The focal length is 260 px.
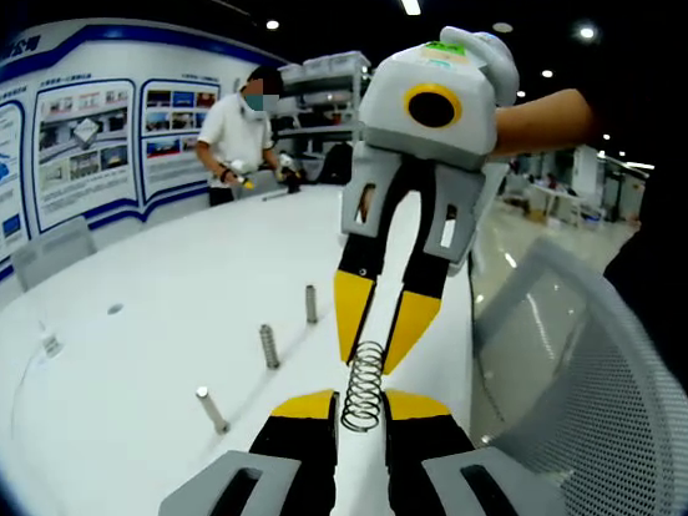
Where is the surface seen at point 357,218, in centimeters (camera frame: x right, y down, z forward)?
(0.7, -2.2, 14.7)

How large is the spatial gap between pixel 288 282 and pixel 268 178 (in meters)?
1.419

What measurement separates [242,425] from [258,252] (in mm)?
475

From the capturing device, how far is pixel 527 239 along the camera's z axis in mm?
2726

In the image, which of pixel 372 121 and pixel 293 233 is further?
pixel 293 233

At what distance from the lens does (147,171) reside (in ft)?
5.596

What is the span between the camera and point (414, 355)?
0.302 metres

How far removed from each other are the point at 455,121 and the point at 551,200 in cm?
563.2

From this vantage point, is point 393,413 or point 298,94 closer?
point 393,413

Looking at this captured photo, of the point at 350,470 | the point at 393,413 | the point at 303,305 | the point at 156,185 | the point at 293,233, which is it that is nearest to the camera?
the point at 393,413

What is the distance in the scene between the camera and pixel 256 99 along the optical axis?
3.813 feet

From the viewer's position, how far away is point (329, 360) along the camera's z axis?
0.981 feet

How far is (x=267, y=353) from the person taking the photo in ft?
0.900

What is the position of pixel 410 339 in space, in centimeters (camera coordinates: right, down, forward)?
(3.4, 4.1, 12.6)

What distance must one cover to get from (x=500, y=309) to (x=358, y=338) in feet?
0.931

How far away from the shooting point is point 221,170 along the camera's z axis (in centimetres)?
112.7

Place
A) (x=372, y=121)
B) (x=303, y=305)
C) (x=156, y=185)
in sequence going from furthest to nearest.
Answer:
1. (x=156, y=185)
2. (x=303, y=305)
3. (x=372, y=121)

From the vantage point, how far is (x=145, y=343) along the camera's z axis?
11.66 inches

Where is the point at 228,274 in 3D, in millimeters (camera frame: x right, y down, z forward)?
(-239, 33, 510)

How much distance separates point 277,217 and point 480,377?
0.866 metres

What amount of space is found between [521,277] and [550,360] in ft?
0.437

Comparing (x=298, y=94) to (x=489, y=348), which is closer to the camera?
(x=489, y=348)

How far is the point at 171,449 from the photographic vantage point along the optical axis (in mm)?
161
